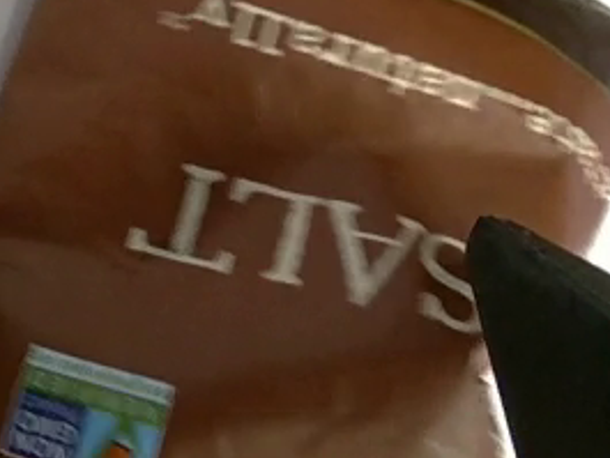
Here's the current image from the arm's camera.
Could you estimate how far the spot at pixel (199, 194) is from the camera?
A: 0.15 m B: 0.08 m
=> A
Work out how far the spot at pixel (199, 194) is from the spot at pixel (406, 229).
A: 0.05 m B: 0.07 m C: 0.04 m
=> C
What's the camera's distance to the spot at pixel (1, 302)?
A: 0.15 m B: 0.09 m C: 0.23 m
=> A
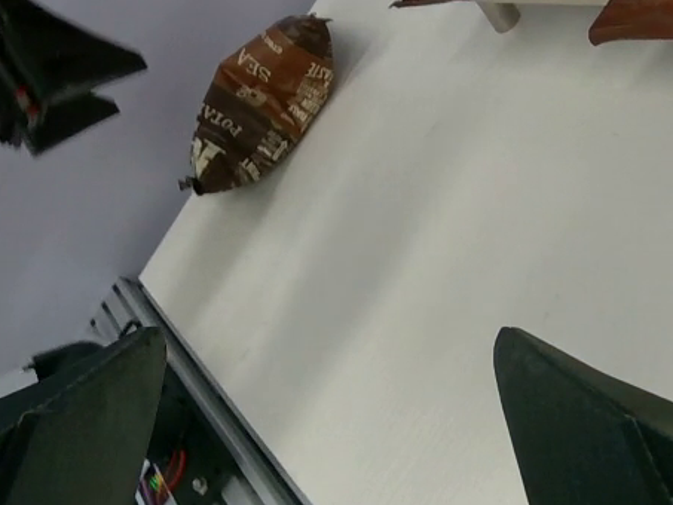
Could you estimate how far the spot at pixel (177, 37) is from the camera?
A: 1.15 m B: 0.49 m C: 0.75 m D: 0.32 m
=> C
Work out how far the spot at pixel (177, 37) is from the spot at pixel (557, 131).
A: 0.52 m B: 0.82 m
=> A
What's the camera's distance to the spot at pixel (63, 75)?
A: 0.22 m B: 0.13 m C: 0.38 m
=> C
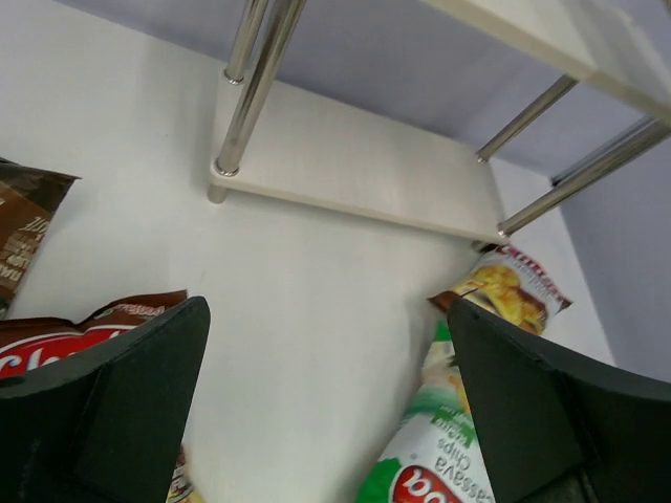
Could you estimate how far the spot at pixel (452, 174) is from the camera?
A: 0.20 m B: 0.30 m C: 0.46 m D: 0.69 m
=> D
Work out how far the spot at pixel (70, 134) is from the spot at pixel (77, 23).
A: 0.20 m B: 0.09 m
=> A
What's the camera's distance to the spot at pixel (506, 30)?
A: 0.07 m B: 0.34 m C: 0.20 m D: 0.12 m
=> B
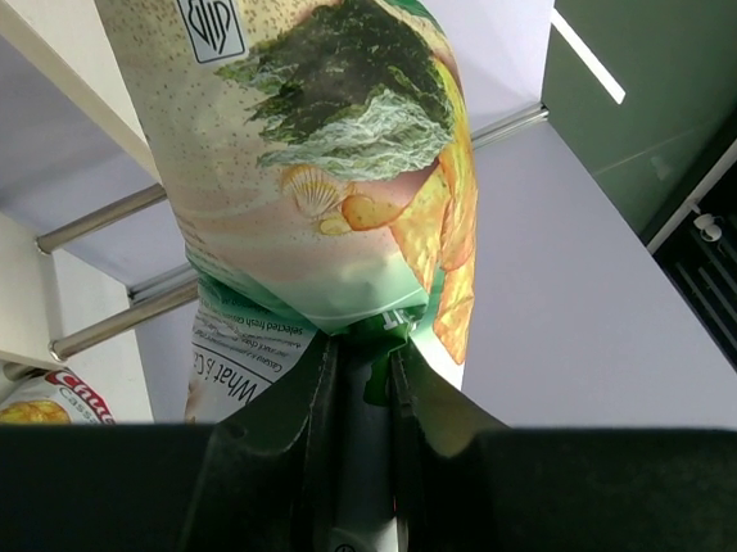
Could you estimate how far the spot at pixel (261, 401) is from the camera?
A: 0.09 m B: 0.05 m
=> A
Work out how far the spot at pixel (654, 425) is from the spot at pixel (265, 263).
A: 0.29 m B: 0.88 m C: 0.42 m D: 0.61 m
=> B
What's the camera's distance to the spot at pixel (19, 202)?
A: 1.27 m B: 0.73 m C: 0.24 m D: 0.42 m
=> B
